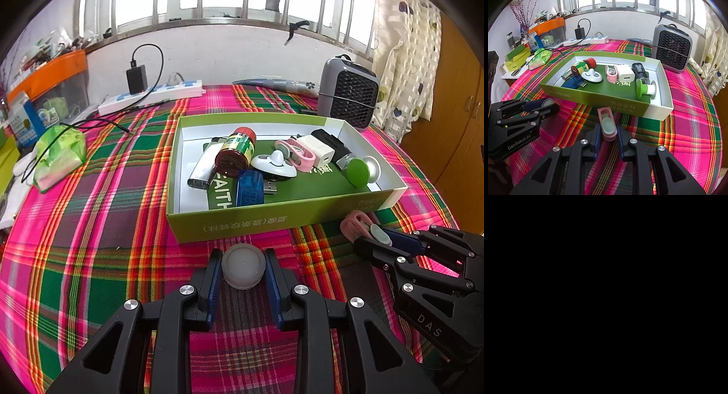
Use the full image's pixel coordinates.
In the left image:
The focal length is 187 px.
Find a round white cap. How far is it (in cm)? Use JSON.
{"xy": [244, 270], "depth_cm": 11.1}
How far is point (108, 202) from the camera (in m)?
0.152
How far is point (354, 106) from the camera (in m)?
0.243
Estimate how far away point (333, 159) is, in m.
0.207
